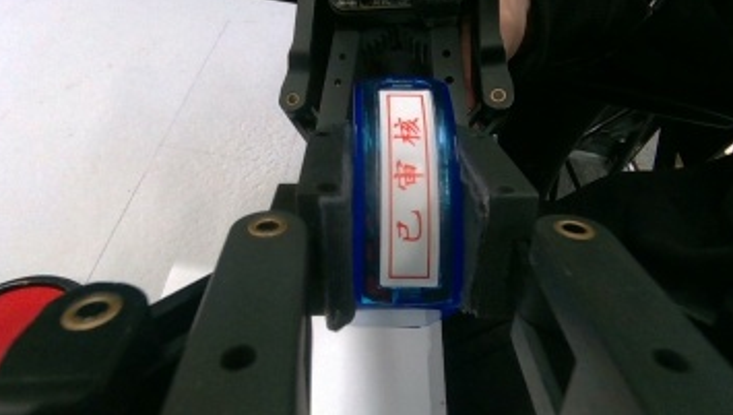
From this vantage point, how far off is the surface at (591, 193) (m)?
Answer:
0.382 m.
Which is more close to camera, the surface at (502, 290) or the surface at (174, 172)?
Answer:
The surface at (502, 290).
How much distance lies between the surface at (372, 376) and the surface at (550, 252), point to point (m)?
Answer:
0.183 m.
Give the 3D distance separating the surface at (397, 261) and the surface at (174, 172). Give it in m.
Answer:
0.245 m.
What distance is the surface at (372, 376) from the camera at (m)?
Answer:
0.236 m.
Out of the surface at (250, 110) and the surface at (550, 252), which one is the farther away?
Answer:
The surface at (250, 110).
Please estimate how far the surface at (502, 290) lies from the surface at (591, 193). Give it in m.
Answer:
0.335 m.
